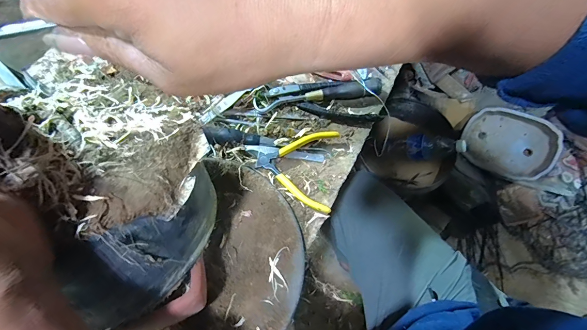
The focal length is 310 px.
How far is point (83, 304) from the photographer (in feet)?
0.749

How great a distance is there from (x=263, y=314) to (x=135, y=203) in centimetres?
19.5

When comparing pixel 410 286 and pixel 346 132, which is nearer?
pixel 346 132

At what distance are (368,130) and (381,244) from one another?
21.4 centimetres

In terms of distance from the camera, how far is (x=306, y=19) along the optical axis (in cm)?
12.7

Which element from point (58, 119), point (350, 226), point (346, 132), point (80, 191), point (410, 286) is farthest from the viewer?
point (350, 226)

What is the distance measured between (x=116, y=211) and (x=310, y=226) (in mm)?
231

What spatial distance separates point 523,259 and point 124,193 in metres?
1.200

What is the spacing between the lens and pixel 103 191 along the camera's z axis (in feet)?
0.658

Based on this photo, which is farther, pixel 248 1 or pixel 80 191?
pixel 80 191

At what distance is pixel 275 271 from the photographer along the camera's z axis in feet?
1.120

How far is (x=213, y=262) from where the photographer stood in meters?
0.342

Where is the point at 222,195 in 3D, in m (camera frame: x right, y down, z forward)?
(-0.085, 0.036, 0.371)

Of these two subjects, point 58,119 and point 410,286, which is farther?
point 410,286

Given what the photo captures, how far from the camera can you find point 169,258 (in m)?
0.250

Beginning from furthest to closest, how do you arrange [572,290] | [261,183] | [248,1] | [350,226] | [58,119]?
[572,290] > [350,226] > [261,183] > [58,119] > [248,1]

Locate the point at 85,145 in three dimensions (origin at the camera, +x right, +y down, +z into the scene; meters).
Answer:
(-0.146, -0.014, 0.215)

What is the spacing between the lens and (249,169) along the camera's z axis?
0.388 m

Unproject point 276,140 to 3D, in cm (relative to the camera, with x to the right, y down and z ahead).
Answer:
(-2.3, -3.2, 40.3)

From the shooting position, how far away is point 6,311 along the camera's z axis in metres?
0.145

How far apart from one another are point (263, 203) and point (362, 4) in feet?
0.904

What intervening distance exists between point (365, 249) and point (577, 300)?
2.966 ft

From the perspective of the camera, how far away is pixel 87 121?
0.237 m
